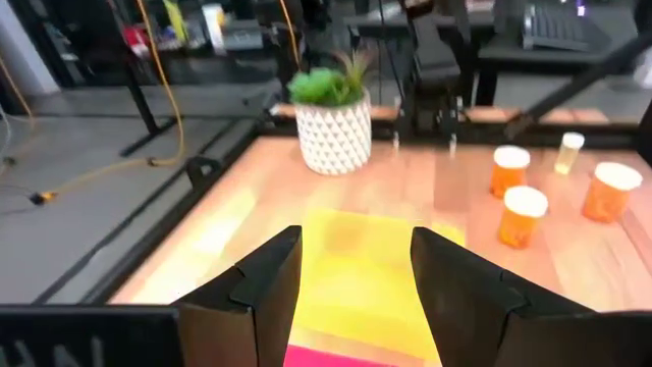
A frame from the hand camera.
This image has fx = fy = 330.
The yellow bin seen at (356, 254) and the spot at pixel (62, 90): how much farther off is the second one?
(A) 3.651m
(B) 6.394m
A

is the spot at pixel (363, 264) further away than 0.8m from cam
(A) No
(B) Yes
A

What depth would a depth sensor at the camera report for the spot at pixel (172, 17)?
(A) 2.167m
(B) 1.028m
A

